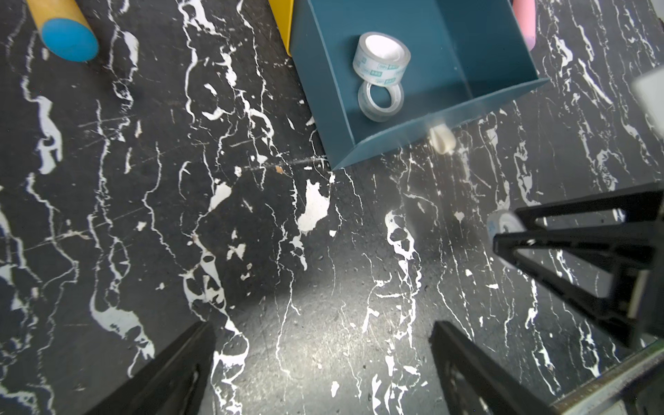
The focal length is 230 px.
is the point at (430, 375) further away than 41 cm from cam No
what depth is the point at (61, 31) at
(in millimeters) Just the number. 137
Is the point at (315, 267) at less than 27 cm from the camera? Yes
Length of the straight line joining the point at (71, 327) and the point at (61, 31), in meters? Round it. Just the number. 0.17
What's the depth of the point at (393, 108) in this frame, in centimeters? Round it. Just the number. 21
